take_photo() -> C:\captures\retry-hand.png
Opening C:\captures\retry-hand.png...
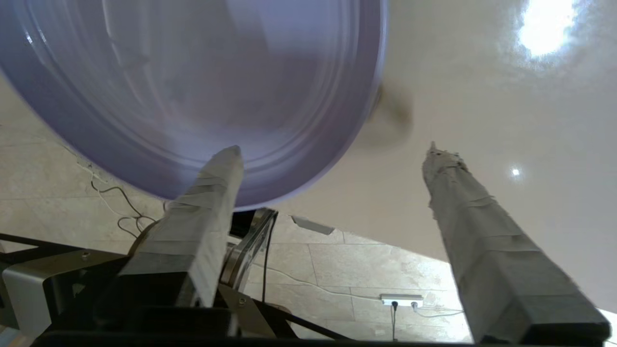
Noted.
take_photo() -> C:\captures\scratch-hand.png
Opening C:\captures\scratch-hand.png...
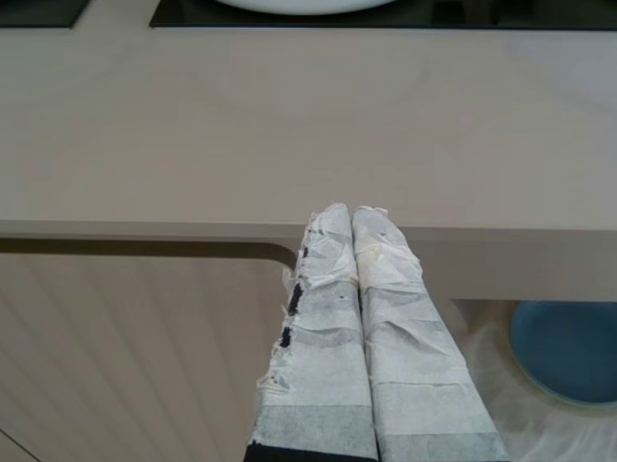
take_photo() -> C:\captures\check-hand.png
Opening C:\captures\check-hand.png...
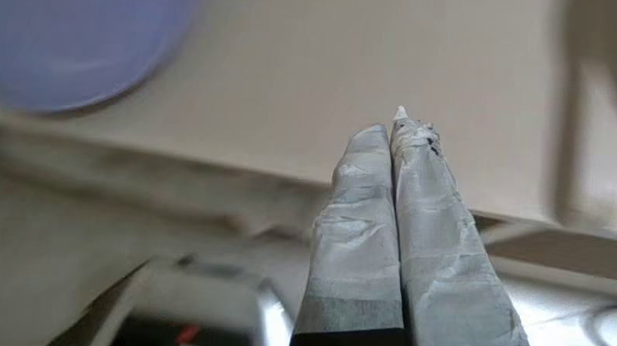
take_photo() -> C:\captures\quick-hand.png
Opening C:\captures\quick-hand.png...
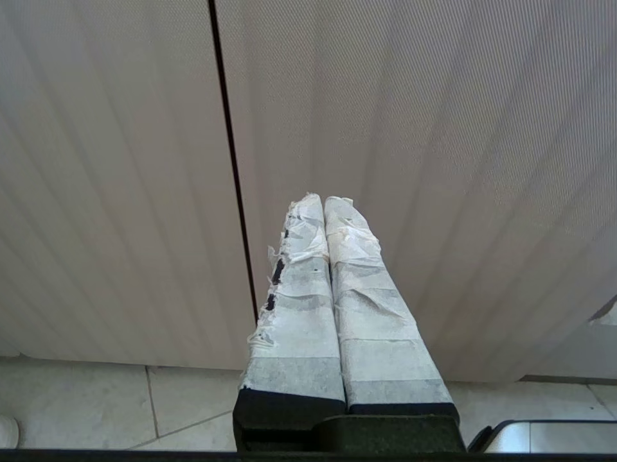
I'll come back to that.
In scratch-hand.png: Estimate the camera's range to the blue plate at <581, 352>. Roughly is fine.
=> 0.7 m
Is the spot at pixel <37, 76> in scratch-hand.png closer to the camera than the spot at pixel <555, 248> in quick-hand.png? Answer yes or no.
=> no
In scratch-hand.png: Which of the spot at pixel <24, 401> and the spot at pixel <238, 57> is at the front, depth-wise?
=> the spot at pixel <238, 57>
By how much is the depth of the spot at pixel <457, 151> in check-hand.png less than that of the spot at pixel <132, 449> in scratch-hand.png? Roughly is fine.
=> 0.4 m
